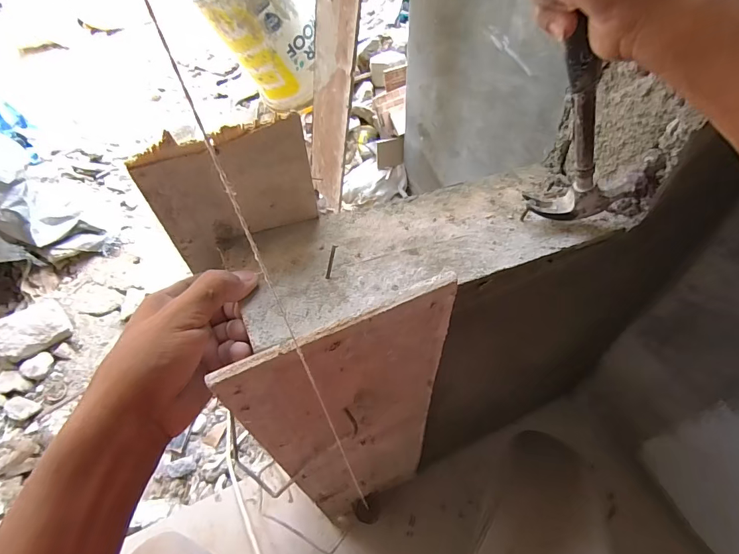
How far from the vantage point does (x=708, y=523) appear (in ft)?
2.172

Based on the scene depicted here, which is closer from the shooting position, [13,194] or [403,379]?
[403,379]

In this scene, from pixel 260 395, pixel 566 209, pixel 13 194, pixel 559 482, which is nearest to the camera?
pixel 260 395

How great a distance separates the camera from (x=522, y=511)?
495 mm

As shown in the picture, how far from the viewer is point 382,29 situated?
88.64 inches

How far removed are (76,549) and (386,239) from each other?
0.275 m

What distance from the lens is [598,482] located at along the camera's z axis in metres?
0.770

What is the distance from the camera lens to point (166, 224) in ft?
0.982

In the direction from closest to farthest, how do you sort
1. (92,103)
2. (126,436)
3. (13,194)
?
1. (126,436)
2. (13,194)
3. (92,103)

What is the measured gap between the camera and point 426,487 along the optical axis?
0.759 metres

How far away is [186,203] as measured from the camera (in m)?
0.292

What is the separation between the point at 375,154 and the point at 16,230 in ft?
3.132

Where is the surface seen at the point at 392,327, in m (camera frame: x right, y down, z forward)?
(0.016, 0.036, 0.283)

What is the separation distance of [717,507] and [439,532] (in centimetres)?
44.3

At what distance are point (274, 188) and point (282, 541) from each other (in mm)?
669

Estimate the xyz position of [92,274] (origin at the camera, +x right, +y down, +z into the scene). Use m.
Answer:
(-0.751, -0.008, 1.096)

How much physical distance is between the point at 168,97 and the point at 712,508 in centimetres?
222.8

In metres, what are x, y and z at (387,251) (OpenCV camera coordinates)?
(0.014, -0.021, 0.330)

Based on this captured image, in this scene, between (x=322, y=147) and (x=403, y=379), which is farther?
(x=322, y=147)

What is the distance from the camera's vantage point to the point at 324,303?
28.8 cm

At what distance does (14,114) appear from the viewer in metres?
1.398

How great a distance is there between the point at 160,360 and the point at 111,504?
84 millimetres

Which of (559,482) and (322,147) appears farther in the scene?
(322,147)
